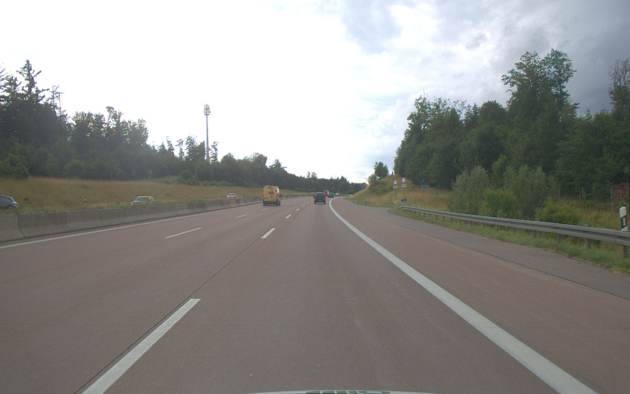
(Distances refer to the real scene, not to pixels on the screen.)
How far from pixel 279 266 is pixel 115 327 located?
18.6 ft

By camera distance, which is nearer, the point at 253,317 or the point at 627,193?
the point at 253,317

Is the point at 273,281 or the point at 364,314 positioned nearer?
the point at 364,314

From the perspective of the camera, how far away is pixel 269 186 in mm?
70975

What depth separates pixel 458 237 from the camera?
2030 centimetres

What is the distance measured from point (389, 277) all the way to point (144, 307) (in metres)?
4.85

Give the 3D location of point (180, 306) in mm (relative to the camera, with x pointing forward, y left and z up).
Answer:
(7501, 1982, -1518)

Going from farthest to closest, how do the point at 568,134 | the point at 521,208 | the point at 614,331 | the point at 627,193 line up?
the point at 568,134, the point at 627,193, the point at 521,208, the point at 614,331

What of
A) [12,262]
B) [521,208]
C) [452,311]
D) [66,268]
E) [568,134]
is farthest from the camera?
[568,134]

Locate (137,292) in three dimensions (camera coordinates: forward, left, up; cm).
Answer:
(838, 289, -148)

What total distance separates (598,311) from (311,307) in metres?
4.00

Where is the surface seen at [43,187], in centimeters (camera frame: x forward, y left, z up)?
(7013, 3663, 72)

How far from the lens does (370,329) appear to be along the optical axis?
6201 mm

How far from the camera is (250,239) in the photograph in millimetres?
18755

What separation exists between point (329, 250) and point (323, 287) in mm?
6555

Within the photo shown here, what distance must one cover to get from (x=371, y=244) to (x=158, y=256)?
6986 millimetres

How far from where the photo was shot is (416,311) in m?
7.20

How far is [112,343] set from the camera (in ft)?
18.1

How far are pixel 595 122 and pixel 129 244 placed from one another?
52.7m

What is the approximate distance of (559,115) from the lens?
6562cm

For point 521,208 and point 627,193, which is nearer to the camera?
point 521,208

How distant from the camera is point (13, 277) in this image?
990cm

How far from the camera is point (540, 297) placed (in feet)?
27.1
